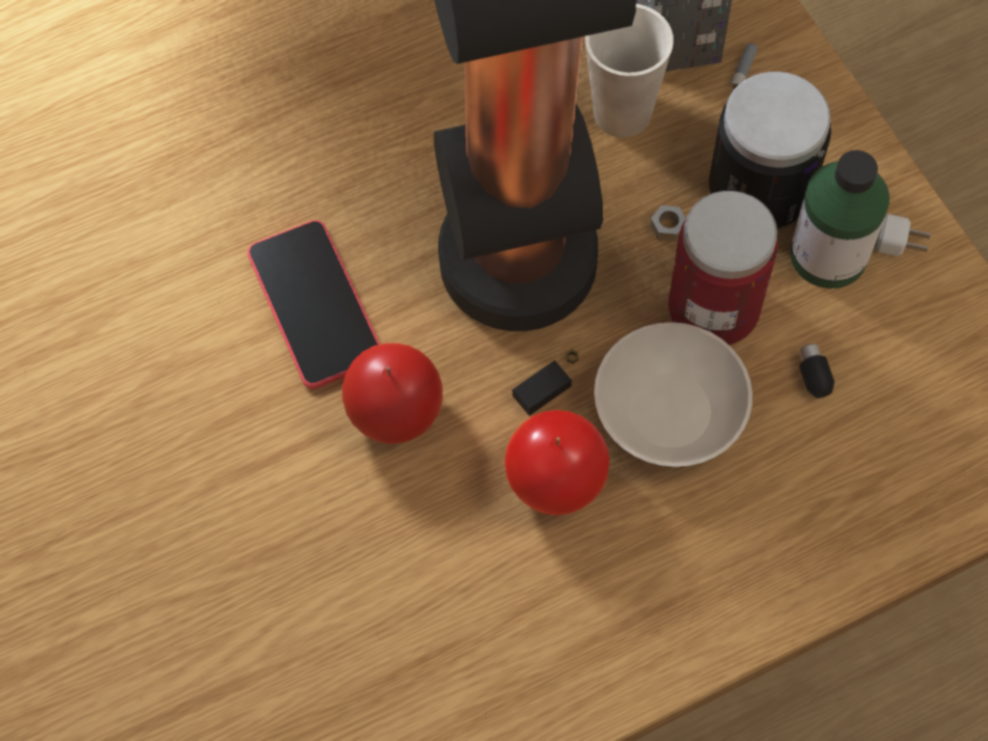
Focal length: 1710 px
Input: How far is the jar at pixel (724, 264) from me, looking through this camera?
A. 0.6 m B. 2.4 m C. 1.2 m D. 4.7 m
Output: C
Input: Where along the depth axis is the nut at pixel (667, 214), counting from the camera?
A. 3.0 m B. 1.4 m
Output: B
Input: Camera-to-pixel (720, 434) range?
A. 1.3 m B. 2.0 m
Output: A
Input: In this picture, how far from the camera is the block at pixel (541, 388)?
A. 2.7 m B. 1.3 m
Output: B
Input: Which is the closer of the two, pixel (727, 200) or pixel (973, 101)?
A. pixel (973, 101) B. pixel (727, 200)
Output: B
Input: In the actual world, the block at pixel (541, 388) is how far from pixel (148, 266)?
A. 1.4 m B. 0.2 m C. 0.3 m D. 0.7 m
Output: C
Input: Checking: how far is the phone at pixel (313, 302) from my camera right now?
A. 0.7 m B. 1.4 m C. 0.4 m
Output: B
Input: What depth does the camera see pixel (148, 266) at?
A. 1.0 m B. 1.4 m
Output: B
